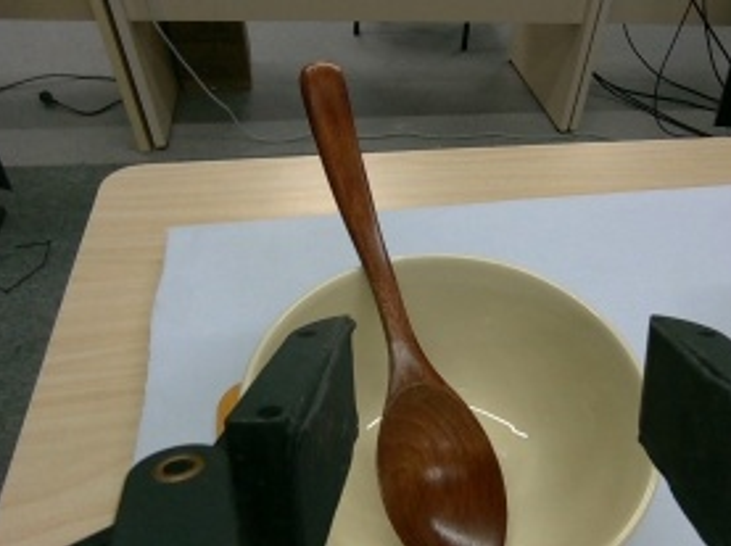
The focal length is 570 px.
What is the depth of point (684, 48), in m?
2.31
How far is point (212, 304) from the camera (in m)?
0.28
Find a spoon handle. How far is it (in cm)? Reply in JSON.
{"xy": [323, 77], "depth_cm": 19.8}
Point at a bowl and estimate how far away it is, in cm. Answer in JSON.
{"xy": [529, 354], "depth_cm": 21.4}
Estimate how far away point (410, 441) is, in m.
0.18
